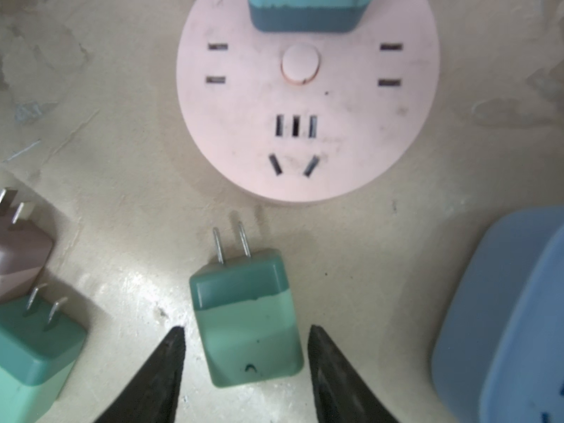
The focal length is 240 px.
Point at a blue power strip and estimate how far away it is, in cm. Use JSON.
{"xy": [517, 319], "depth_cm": 8.2}
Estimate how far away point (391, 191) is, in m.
0.114
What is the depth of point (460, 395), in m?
0.091
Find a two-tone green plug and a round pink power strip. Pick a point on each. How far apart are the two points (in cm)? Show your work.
Two-tone green plug: at (245, 314), depth ≈ 9.4 cm
Round pink power strip: at (308, 110), depth ≈ 9.1 cm
Gap across the image ≈ 7.8 cm
Depth gap = 9.4 − 9.1 = 0.3 cm
Total distance = √(gap across the image² + depth gap²) = √(7.8² + 0.3²) = 7.8 cm
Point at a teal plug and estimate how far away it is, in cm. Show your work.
Pixel: (305, 14)
Opposite edges: (250, 16), (362, 16)
Apparent size = 362 − 250 = 112 px
True size ≈ 3.9 cm
Distance = focal length × true size ÷ apparent size = 240 × 3.9 ÷ 112 = 8.4 cm
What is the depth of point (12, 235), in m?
0.117
